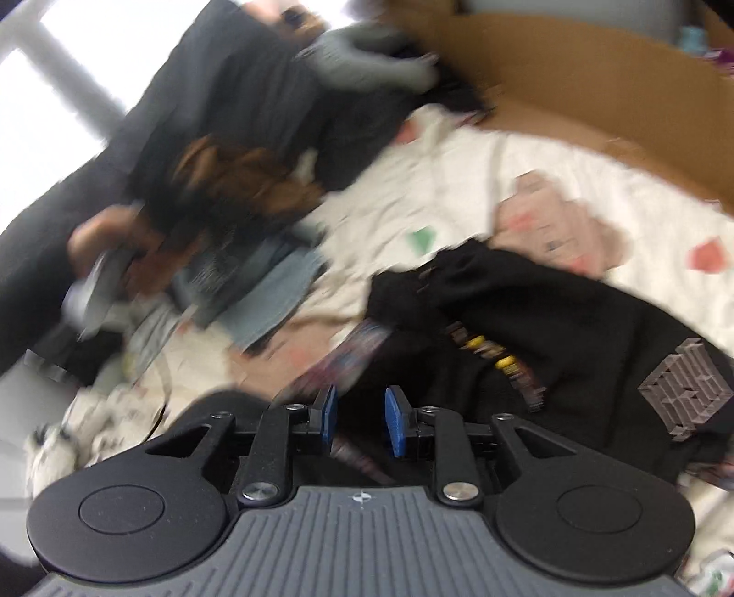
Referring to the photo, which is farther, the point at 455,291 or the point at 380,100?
the point at 380,100

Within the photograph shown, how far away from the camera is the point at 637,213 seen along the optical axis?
1.128 feet

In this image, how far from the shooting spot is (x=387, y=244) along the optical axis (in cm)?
51.8

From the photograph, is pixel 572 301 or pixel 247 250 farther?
pixel 247 250

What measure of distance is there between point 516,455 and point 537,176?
19.91 inches

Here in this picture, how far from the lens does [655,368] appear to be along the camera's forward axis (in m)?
0.25

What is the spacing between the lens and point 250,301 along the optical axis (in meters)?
0.58

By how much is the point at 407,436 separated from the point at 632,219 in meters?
0.46

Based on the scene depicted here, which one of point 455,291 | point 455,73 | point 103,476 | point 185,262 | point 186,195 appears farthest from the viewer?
point 455,73

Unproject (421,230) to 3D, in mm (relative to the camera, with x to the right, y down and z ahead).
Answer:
(88, -121, 504)

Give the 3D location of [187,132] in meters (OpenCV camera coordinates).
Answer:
(-0.377, -0.384, 0.596)

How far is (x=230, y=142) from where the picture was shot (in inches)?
24.97

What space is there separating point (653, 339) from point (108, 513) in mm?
419

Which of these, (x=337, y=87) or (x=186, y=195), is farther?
(x=337, y=87)

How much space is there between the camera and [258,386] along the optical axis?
47.6 cm

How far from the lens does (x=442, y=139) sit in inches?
22.73

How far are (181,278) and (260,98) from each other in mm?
423

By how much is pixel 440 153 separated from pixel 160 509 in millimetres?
630

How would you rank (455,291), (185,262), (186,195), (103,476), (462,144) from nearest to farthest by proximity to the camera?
(103,476) < (186,195) < (185,262) < (455,291) < (462,144)

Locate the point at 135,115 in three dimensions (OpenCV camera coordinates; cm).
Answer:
(-52.1, -44.6, 56.1)

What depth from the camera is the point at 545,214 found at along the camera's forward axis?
1.361ft

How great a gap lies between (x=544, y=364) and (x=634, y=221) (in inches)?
9.98

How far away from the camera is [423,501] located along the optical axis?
5.5 cm
